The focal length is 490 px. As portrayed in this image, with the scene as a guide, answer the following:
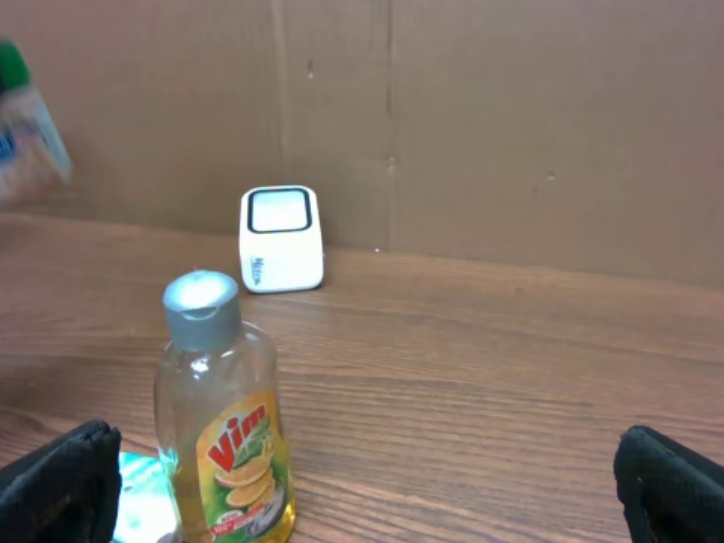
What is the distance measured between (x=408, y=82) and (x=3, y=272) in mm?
545

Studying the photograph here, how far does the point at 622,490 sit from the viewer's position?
0.301ft

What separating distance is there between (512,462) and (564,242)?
13.17 inches

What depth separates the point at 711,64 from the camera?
0.462 metres

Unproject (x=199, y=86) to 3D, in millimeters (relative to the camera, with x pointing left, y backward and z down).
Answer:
(211, -646, -242)

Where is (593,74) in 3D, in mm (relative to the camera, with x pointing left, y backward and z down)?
(-242, -497, -206)

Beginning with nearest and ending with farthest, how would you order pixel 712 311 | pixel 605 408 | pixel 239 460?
pixel 239 460 < pixel 605 408 < pixel 712 311

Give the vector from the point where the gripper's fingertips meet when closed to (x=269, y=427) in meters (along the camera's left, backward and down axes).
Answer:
(0.049, -0.148, 0.042)

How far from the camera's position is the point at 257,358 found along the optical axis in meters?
0.232

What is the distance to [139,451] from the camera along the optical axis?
347 millimetres

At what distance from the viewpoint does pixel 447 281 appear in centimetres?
57.9

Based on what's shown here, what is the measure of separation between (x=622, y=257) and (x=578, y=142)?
0.487 ft

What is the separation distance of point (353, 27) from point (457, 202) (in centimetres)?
23.6

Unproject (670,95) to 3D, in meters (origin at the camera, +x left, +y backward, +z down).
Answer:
(-0.316, -0.483, -0.180)

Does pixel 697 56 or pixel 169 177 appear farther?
pixel 169 177

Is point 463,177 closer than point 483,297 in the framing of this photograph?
No

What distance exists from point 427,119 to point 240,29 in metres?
0.254

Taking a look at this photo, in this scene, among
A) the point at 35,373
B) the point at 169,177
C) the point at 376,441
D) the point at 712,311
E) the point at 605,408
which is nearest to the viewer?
the point at 376,441

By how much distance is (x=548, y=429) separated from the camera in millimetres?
356

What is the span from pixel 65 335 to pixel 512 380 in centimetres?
42.1

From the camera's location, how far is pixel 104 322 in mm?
506

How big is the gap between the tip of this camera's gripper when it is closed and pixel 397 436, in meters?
0.273

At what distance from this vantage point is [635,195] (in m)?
0.534

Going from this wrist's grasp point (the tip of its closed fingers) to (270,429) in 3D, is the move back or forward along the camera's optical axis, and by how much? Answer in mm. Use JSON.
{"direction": "forward", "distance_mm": 150}

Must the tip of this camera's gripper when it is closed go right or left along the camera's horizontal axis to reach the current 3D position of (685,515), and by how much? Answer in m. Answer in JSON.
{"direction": "right", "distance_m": 0.046}

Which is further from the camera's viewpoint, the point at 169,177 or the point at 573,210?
the point at 169,177

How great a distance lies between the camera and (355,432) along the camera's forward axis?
0.360 metres
